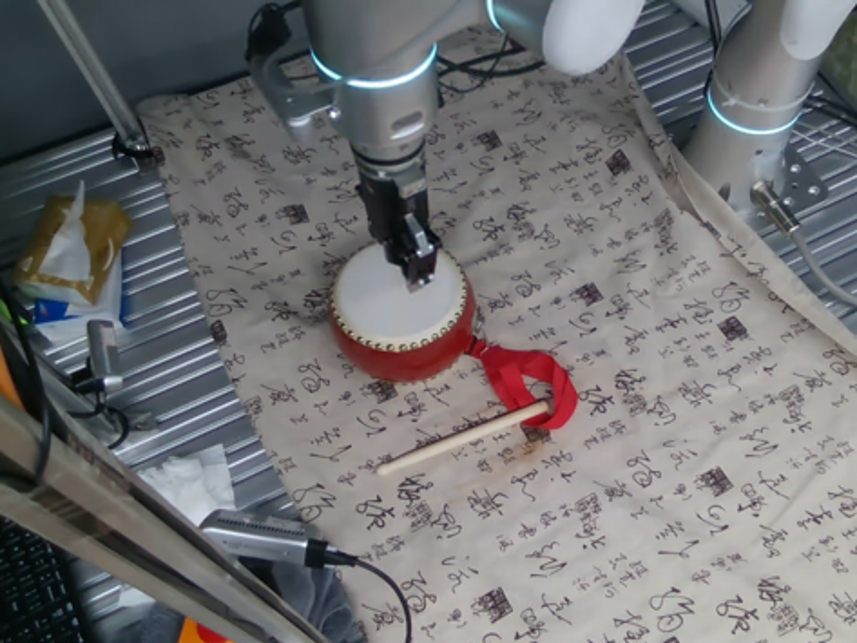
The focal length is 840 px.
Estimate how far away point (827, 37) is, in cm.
95.6
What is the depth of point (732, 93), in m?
1.04
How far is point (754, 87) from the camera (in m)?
1.02
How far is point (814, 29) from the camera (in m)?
0.92
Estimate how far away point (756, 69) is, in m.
0.99
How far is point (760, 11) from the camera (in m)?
0.94
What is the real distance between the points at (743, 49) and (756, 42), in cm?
2.3
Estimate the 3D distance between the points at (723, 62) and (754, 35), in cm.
7.2
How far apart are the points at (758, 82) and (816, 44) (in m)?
0.08
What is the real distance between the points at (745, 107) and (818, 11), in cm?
17.2
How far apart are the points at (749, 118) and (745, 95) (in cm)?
3.8
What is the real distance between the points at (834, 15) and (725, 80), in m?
0.16
